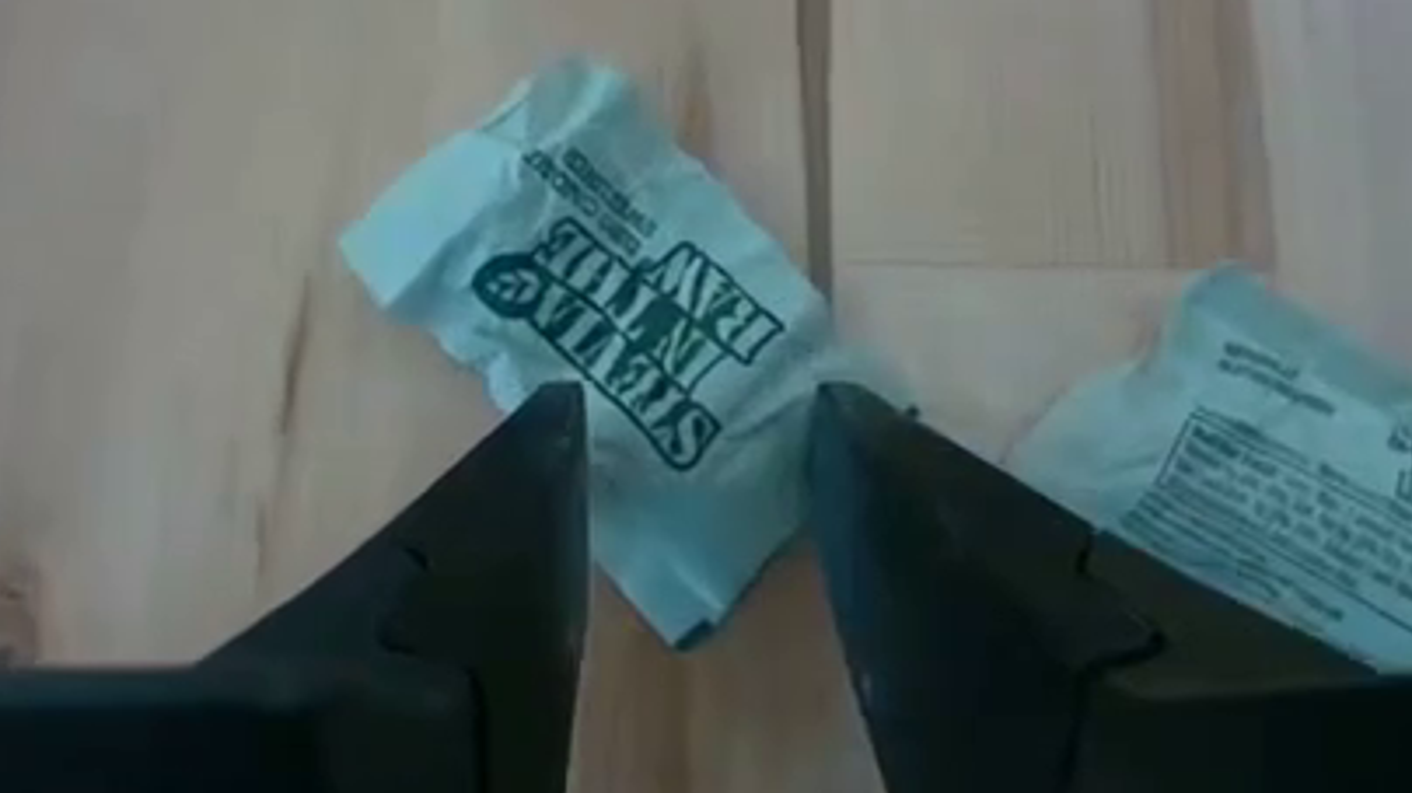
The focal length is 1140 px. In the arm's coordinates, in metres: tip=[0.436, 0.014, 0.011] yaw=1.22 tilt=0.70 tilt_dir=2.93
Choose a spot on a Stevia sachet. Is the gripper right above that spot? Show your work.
Stevia sachet: pixel (602, 326)
Where the gripper would land: (708, 435)
Offset right in the picture ≈ -0.010 m
Offset up in the picture ≈ 0.010 m
Picture right, in the arm's axes = (cos(yaw), sin(yaw)) = (cos(1.22), sin(1.22)) = (0.344, 0.939)
Picture up, in the arm's axes = (-sin(yaw), cos(yaw)) = (-0.939, 0.344)
Move = offset right × picture right + offset up × picture up = -0.010 × (0.344, 0.939) + 0.010 × (-0.939, 0.344) = (-0.013, -0.006) m
Target = tip + move = (0.436, 0.014) + (-0.013, -0.006) = (0.423, 0.008) m
Length of the move = √((-0.013)² + (-0.006)²) = 0.014 m
Lined up (within 0.02 m)? 0.014 < 0.02, so yes
